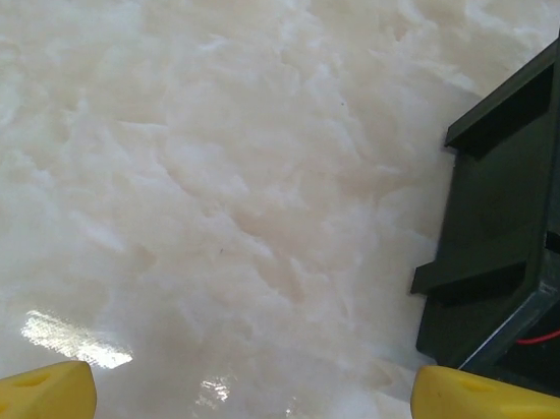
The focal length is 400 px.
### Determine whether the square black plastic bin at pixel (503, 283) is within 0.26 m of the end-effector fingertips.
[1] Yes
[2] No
[1] Yes

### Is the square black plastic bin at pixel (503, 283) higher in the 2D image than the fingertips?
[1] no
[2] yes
[2] yes

